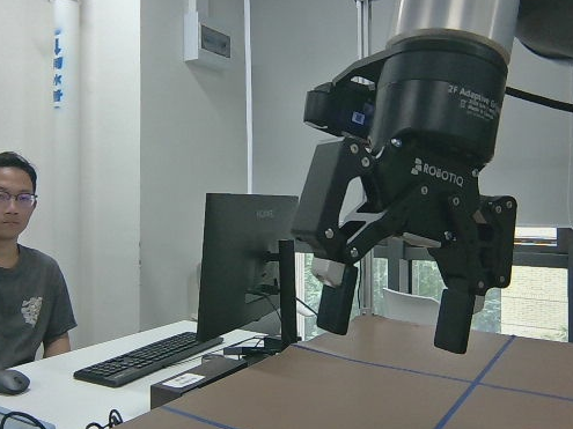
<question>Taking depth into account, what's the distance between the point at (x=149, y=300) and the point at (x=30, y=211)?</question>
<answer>896 mm</answer>
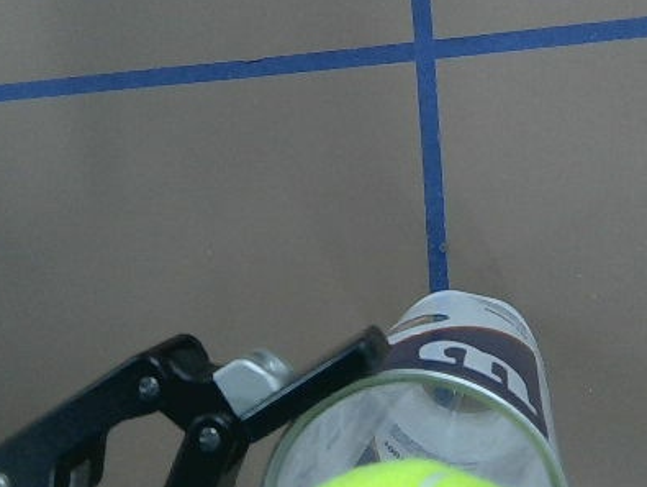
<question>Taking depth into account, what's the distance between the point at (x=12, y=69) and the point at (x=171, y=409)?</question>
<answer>325 mm</answer>
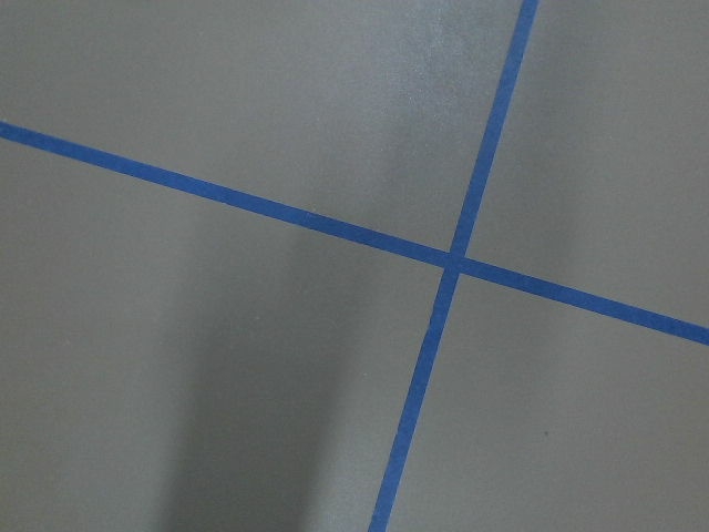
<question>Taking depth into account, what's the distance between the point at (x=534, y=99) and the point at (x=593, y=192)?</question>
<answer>70 mm</answer>
